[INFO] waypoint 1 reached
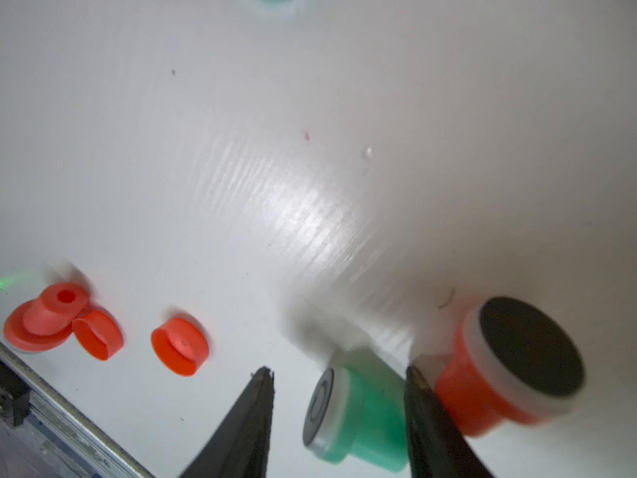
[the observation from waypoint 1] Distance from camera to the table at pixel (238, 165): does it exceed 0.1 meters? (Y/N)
N
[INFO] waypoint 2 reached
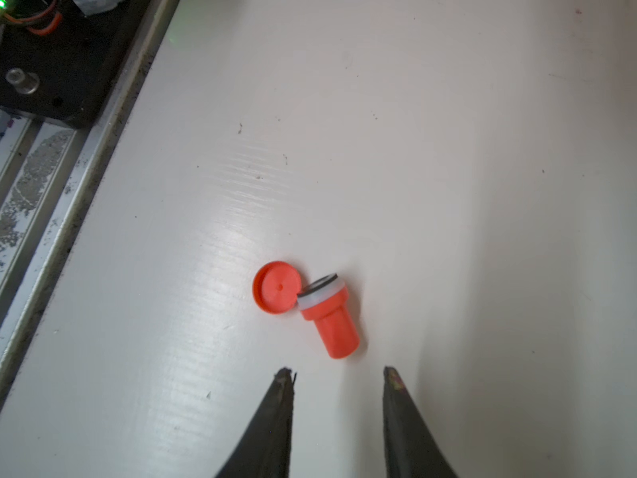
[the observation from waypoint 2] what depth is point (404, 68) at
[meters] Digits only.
0.171
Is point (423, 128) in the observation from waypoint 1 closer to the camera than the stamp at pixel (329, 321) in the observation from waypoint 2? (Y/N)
Y
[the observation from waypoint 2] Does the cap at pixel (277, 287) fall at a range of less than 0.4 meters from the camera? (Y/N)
Y
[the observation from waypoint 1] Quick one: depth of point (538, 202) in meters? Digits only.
0.061
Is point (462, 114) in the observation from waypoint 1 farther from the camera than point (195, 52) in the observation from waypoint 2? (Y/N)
N
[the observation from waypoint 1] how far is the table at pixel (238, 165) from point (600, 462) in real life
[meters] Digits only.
0.147
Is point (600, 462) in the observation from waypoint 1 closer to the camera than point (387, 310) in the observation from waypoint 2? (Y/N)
Y
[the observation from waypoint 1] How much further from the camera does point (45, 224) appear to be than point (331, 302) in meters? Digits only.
0.039
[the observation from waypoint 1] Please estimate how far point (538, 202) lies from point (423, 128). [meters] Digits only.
0.033
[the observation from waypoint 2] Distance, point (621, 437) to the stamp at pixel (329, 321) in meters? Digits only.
0.161
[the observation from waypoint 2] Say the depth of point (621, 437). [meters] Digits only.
0.128
